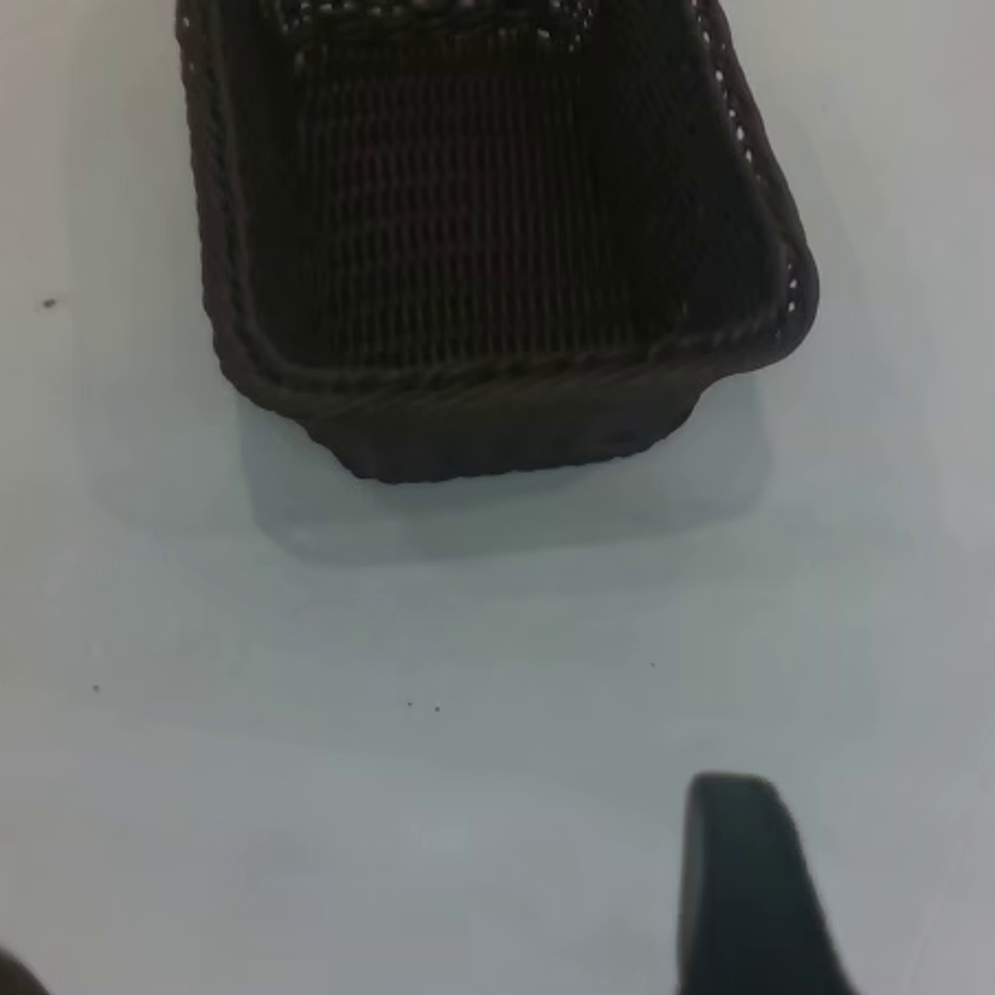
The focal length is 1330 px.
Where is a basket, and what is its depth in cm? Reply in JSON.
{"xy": [501, 229], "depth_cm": 56.1}
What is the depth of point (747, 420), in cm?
52.6
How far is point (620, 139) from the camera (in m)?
0.556
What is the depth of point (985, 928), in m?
0.429
